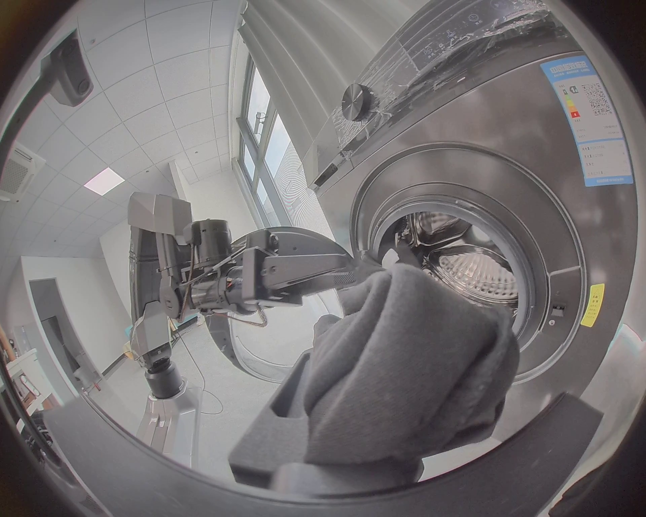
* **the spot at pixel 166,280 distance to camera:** 19.8 cm.
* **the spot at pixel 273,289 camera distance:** 16.1 cm.
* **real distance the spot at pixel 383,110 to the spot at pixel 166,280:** 38.1 cm.
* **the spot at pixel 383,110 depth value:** 18.0 cm.
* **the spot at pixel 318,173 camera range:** 39.8 cm.
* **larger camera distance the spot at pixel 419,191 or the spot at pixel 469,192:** The spot at pixel 419,191.
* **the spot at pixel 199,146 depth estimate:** 231.2 cm.
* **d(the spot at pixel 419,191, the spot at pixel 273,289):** 23.3 cm.
